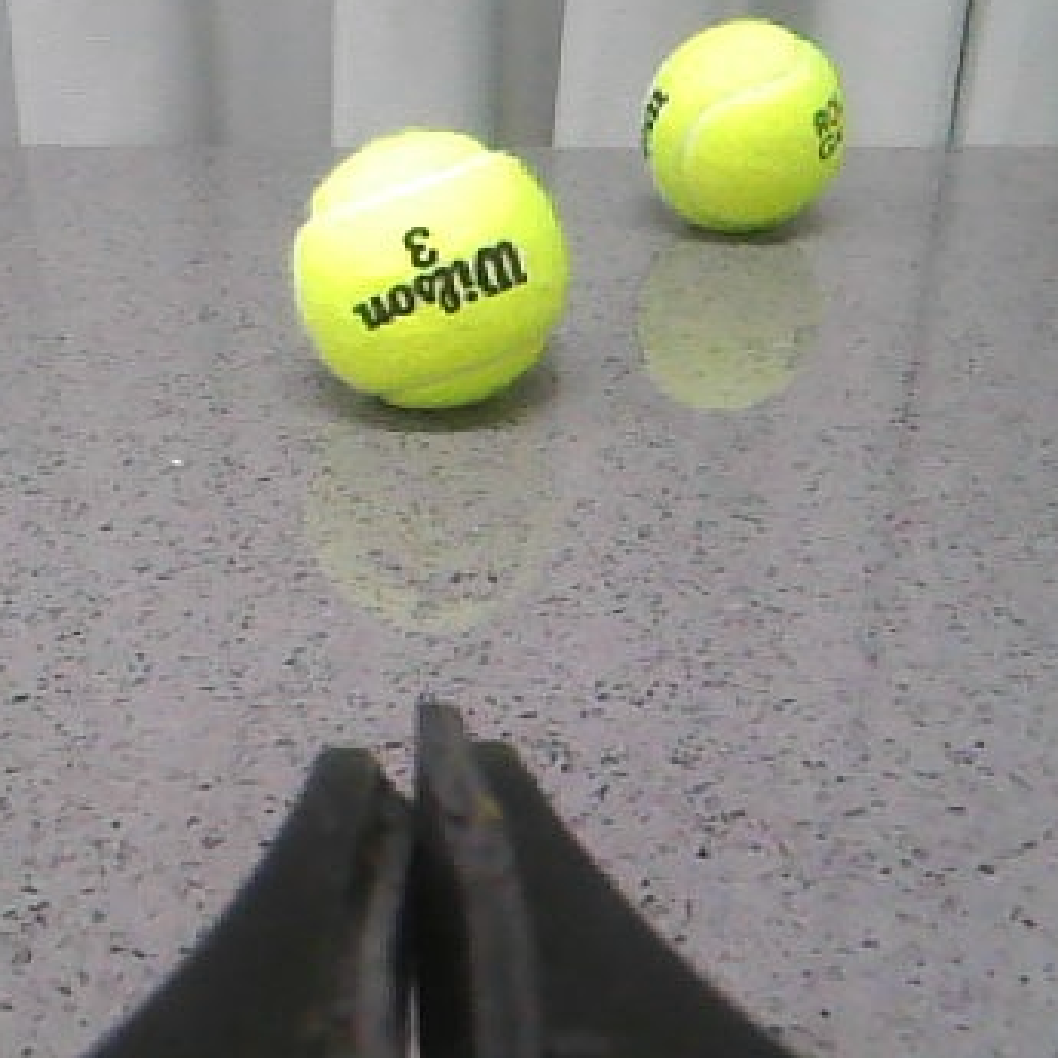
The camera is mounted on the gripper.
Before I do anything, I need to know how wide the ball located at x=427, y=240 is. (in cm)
6.7 centimetres
